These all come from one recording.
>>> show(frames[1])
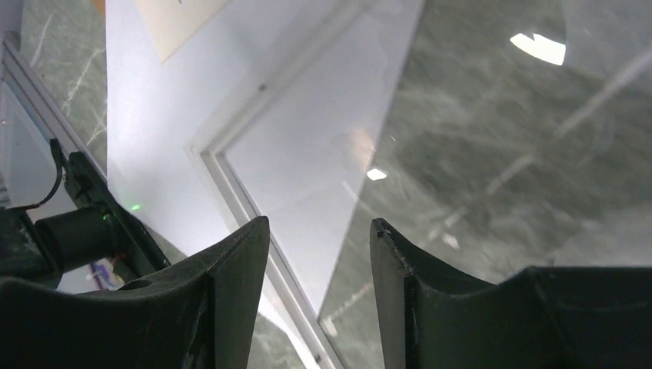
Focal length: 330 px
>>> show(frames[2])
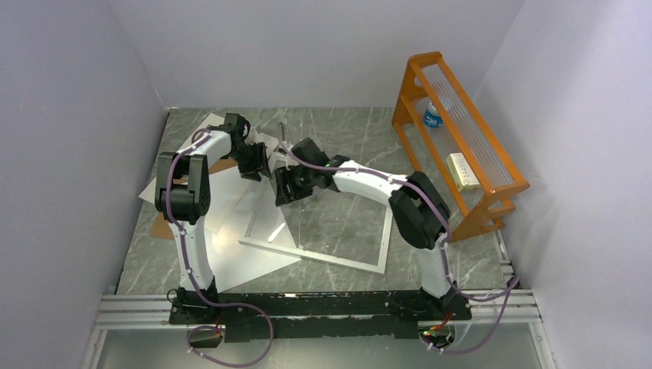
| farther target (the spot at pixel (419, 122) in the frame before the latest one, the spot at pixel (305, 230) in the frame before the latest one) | spot at pixel (305, 230) in the frame before the latest one |
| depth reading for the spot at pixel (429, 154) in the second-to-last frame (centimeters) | 18.8 |
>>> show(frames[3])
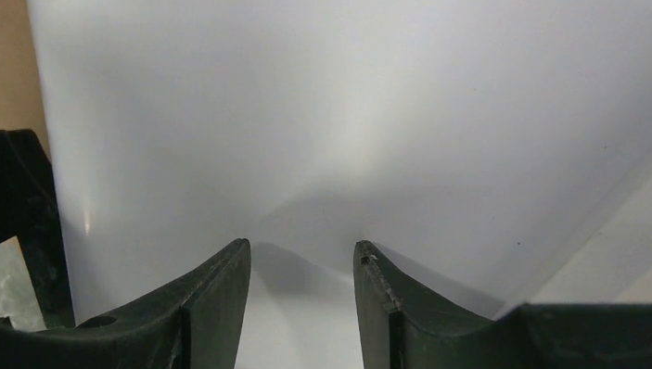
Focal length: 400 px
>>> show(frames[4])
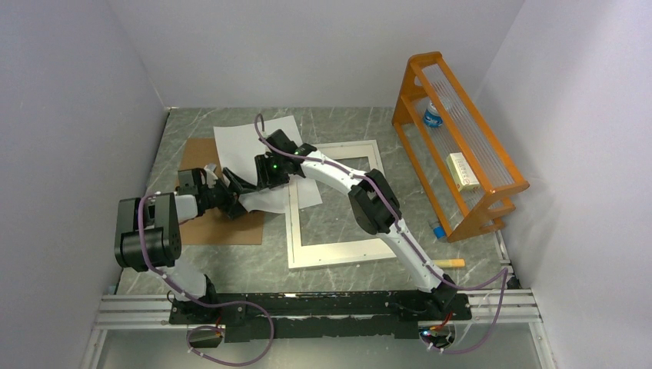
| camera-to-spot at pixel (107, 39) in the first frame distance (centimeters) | 32.4 |
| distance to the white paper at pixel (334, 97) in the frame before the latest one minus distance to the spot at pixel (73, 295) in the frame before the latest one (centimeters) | -5.6 |
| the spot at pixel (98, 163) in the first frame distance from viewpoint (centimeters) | 39.3 |
